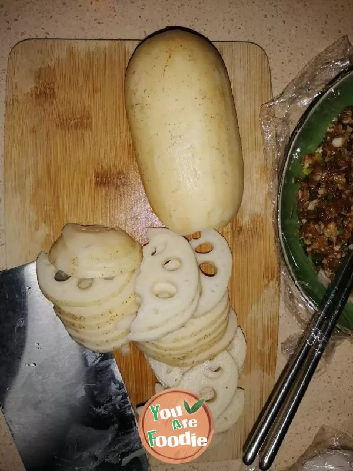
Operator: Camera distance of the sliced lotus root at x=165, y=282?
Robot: 396 mm.
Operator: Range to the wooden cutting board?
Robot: 420 mm.
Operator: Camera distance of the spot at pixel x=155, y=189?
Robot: 390 mm.
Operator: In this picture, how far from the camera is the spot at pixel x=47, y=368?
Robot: 423 mm.
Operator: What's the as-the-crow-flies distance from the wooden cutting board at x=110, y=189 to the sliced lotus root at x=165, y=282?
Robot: 89 mm.
